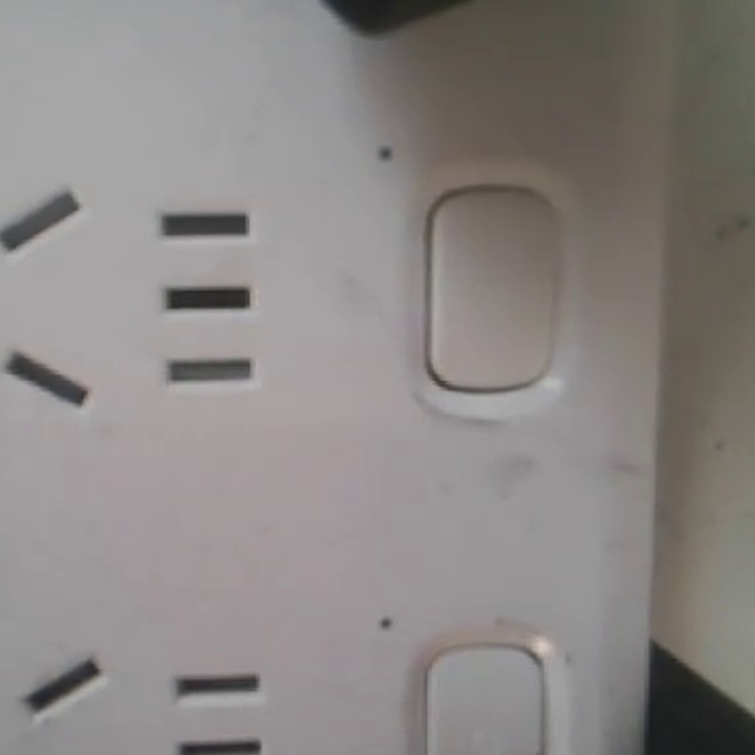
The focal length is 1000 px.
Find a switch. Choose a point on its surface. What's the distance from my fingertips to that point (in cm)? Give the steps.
Where the fingertips would meet: pixel (271, 695), depth ≈ 12.0 cm
Switch: pixel (496, 236), depth ≈ 8.0 cm
Ahead = object depth − fingertip depth = 8.0 − 12.0 = -4.0 cm
Right of the fingertips ≈ 1.7 cm
Down from the fingertips ≈ -4.7 cm
Total distance = √(ahead² + right² + down²) = √((-4.0)² + 1.7² + (-4.7)²) = 6.4 cm
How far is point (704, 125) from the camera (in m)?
0.108
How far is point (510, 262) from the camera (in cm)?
8.1
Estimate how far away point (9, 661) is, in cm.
8.3
